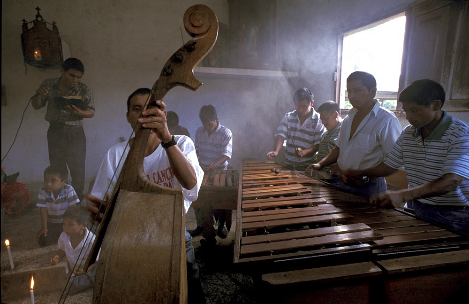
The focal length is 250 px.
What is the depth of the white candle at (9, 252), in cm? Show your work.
Endpoints: (6, 239), (13, 269)
Actual span ≈ 32.8 cm
Apparent span = √((13 - 6)² + (269 - 239)²) = 31 px
Distance = focal length · actual span / apparent span = 250 · 32.8 / 31 = 264.5 cm
